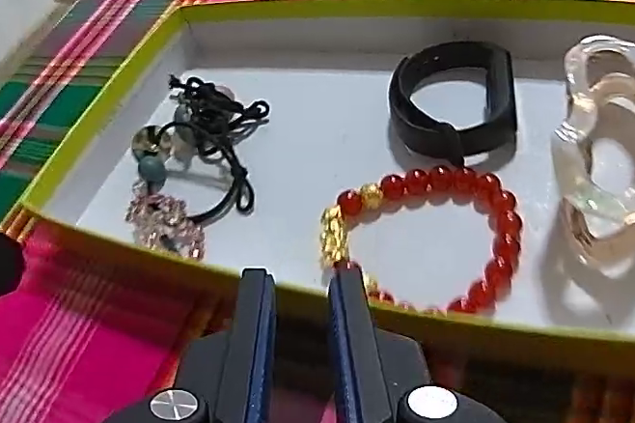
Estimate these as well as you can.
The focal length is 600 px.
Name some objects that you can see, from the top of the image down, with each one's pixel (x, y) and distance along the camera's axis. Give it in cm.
- black fitness band: [427, 136], 22.8 cm
- red bead bracelet: [441, 183], 22.1 cm

